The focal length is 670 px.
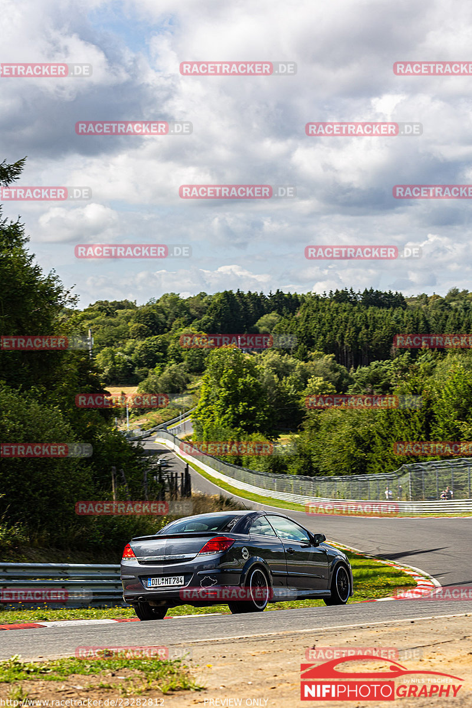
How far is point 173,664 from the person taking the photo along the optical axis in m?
5.00

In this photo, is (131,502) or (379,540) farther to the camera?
(379,540)

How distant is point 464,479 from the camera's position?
33188 mm

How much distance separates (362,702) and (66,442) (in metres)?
15.2

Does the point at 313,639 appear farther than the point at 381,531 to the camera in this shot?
No

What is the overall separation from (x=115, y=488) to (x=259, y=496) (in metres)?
38.2

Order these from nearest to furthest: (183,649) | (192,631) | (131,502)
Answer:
1. (183,649)
2. (192,631)
3. (131,502)

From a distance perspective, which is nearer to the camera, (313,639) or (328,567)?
(313,639)

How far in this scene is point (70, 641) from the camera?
250 inches

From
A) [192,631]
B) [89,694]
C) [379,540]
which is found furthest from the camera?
[379,540]

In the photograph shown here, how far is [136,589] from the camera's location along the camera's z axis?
28.5 feet

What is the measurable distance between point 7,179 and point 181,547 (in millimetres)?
27899

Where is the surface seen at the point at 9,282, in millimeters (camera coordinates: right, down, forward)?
(-9601, -3009, 28203)

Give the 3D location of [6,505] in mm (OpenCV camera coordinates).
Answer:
(-5584, 3701, 16234)

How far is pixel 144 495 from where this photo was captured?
25.3m

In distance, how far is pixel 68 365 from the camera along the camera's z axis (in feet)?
103

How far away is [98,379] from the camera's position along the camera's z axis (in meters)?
49.7

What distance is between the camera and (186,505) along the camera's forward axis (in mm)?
25609

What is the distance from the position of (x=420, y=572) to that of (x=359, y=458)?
45.2 meters

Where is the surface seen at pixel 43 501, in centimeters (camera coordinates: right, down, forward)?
(-480, 367, 1659)

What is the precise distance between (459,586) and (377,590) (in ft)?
5.39

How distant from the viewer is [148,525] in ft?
61.3

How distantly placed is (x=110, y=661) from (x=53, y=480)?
41.3 feet
